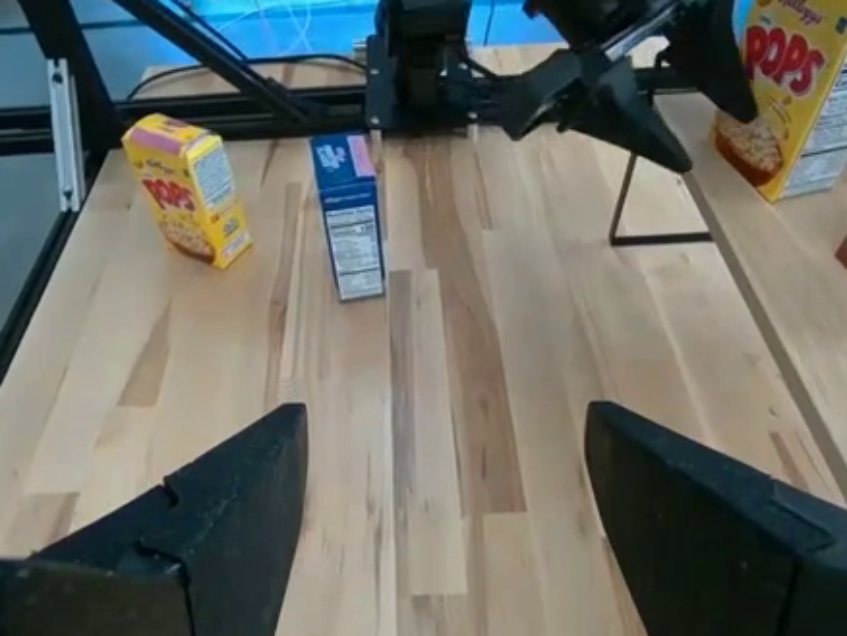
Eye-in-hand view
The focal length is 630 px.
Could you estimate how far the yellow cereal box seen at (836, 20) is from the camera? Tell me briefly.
Roughly 30.9 cm.
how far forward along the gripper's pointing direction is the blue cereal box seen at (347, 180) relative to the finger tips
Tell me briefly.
36.8 cm along the approach axis.
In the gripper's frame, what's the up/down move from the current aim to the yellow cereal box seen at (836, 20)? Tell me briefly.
8.6 cm up relative to the gripper axis.
